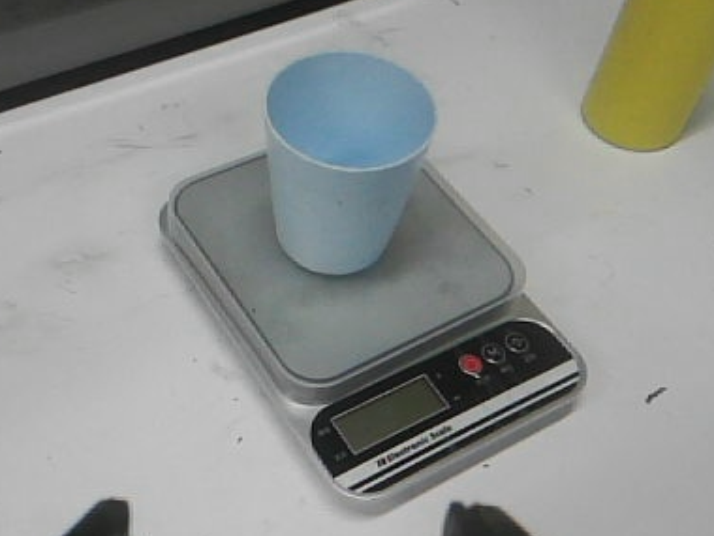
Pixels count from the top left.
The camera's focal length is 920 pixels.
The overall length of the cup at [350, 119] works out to 0.099 meters.
